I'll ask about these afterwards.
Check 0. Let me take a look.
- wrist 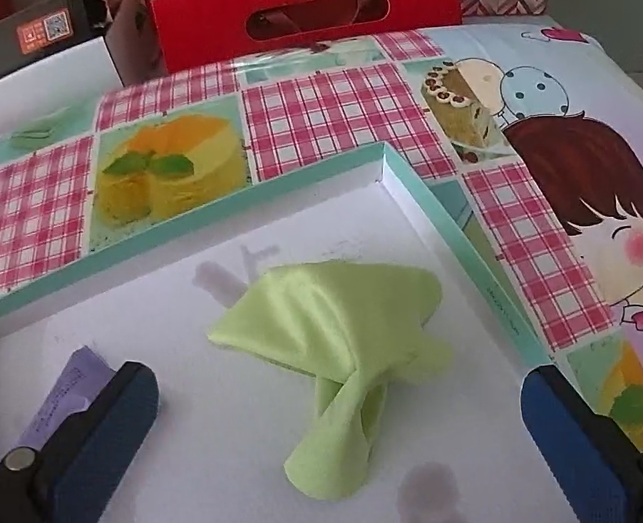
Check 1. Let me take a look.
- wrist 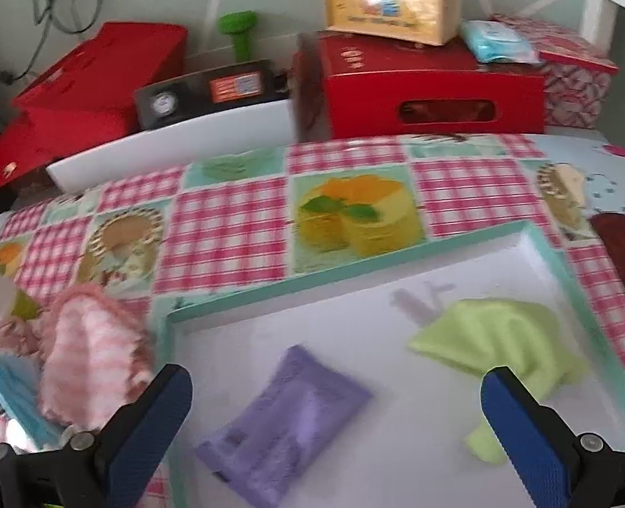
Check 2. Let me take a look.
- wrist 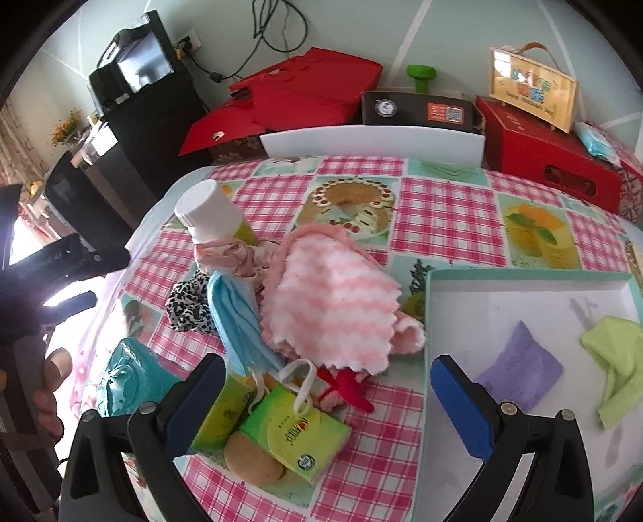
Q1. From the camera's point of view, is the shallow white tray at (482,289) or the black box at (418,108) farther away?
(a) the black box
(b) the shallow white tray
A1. (a) the black box

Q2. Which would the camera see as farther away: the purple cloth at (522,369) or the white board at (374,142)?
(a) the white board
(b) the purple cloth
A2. (a) the white board

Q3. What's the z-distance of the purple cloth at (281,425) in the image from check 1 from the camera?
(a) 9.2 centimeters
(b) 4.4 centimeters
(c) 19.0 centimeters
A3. (c) 19.0 centimeters

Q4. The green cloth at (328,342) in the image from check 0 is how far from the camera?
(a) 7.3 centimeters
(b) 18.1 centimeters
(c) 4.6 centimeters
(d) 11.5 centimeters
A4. (b) 18.1 centimeters

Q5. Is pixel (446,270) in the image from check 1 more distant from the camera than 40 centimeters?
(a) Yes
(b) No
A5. (b) No

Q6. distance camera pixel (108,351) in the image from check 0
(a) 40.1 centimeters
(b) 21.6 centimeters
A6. (b) 21.6 centimeters

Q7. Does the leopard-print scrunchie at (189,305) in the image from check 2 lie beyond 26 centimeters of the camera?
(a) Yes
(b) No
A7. (b) No

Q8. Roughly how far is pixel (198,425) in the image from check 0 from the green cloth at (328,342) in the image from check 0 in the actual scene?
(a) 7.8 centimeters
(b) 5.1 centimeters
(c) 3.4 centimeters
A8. (a) 7.8 centimeters

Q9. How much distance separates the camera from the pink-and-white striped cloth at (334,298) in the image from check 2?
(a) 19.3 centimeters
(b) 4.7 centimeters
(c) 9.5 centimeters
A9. (a) 19.3 centimeters

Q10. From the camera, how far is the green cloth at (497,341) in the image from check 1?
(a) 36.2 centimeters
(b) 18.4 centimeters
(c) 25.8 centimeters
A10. (b) 18.4 centimeters

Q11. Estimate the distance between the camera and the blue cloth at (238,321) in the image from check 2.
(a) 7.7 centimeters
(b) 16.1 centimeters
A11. (b) 16.1 centimeters

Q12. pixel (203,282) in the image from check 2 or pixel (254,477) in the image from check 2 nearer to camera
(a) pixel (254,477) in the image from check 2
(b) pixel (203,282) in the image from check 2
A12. (a) pixel (254,477) in the image from check 2

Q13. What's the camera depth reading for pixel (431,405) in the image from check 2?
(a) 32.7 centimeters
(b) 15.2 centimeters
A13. (b) 15.2 centimeters

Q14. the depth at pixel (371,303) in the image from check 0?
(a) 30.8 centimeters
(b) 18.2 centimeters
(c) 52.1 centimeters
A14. (b) 18.2 centimeters

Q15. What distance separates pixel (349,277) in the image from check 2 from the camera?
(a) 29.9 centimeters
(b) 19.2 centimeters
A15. (b) 19.2 centimeters

